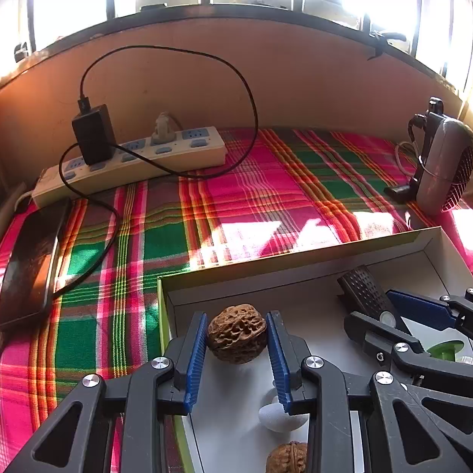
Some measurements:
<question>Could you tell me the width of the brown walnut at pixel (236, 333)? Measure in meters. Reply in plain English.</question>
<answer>A grasp on the brown walnut at pixel (236, 333) requires a jaw opening of about 0.030 m.</answer>
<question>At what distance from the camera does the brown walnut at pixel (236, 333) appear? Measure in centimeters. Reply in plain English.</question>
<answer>The brown walnut at pixel (236, 333) sits 10.4 cm from the camera.</answer>
